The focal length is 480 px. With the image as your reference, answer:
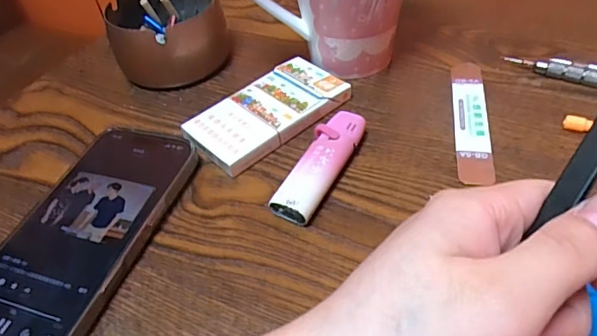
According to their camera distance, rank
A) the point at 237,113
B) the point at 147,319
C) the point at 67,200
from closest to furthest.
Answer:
1. the point at 147,319
2. the point at 67,200
3. the point at 237,113

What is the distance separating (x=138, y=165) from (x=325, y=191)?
0.115 m

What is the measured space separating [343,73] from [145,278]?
195mm

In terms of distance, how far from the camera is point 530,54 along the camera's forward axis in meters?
0.359

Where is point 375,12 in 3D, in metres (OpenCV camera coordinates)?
(0.050, -0.100, 0.312)

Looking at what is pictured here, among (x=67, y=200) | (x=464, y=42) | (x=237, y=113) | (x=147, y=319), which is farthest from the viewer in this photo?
(x=464, y=42)

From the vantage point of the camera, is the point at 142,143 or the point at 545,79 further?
the point at 545,79

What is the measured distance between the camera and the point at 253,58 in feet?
1.276

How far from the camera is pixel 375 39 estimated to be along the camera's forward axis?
1.099ft

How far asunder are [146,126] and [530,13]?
1.054 ft

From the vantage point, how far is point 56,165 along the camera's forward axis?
0.310m

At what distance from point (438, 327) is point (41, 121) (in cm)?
32.8

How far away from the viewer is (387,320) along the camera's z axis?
0.420 feet

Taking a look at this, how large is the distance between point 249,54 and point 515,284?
30.9cm

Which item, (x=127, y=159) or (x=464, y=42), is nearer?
(x=127, y=159)

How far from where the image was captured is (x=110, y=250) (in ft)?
0.826

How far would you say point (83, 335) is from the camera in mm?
227

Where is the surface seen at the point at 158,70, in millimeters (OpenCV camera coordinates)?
(-102, -72, 354)

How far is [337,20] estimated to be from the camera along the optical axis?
318 mm

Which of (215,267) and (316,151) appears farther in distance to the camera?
(316,151)

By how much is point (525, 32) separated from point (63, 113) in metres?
0.358

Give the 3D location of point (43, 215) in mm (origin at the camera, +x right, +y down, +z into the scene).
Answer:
(-144, 27, 273)

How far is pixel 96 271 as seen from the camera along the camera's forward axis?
241mm
